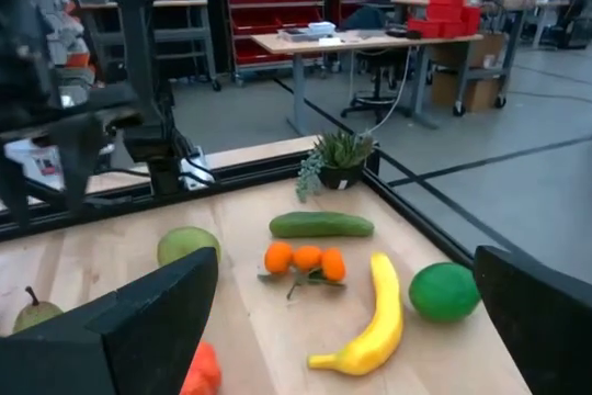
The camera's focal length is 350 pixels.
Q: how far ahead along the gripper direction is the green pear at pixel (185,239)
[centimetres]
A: 31.5
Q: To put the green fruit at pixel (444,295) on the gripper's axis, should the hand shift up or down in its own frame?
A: down
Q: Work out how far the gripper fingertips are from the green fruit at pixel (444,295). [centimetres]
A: 33.0
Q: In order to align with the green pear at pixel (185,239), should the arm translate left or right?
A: left
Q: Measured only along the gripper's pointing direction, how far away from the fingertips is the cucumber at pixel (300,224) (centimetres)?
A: 40.5
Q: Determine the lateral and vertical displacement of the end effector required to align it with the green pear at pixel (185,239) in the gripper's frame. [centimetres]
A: left by 17.4, down by 15.5
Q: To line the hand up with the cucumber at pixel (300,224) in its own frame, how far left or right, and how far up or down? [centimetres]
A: left by 2.7, down by 17.4
